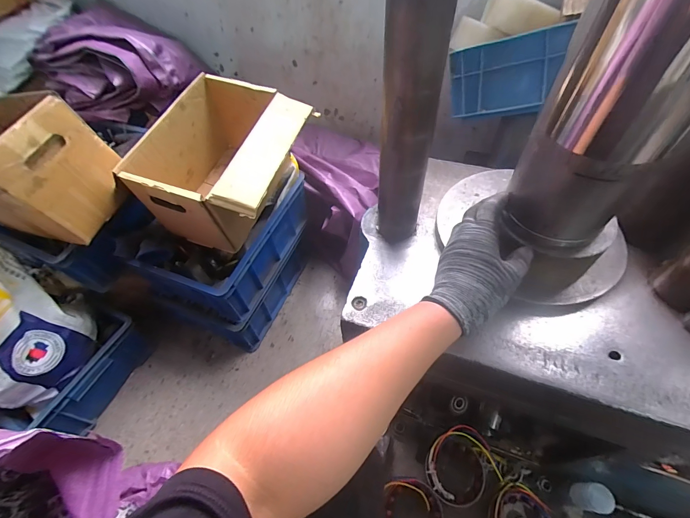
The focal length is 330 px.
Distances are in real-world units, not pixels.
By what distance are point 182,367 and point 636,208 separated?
3.317 ft

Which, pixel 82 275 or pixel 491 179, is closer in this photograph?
pixel 491 179

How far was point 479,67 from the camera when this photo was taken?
1.933ft

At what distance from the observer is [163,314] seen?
0.922 metres

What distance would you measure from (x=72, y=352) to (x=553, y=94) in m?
0.976

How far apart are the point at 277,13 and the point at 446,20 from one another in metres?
0.801

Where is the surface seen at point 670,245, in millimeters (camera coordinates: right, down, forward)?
(464, -20, 469)

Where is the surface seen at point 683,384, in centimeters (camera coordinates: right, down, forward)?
(39.6, 14.7, 38.4)

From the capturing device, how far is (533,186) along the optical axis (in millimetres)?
374

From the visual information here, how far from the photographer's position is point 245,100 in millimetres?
764

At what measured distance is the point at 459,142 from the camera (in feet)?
3.381

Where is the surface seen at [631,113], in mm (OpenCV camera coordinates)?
(250, -126, 287)

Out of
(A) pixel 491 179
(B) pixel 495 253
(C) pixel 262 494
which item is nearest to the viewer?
(C) pixel 262 494

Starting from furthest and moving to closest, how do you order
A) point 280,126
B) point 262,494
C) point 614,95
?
point 280,126 → point 614,95 → point 262,494

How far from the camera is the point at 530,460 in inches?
26.81

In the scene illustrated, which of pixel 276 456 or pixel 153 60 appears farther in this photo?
pixel 153 60

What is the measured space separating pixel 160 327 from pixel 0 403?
0.334 m

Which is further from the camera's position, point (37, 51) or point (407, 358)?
point (37, 51)

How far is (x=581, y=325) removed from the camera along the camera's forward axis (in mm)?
433

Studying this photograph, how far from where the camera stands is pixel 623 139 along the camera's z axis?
0.991 feet

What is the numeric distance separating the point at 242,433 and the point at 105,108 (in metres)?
1.002

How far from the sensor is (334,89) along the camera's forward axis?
101.7cm

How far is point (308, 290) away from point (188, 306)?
0.330 meters
